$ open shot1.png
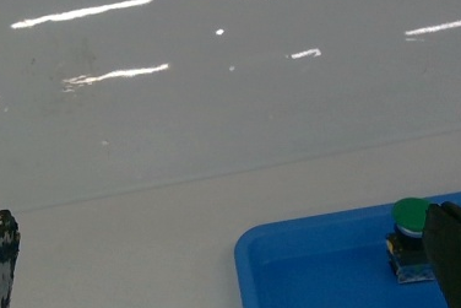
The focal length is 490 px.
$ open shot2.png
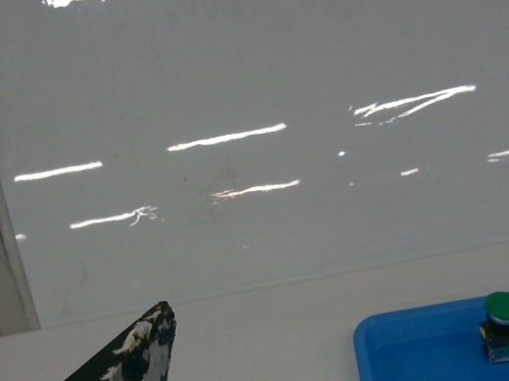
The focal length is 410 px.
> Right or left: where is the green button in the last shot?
Right
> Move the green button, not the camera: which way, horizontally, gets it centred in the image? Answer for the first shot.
Left
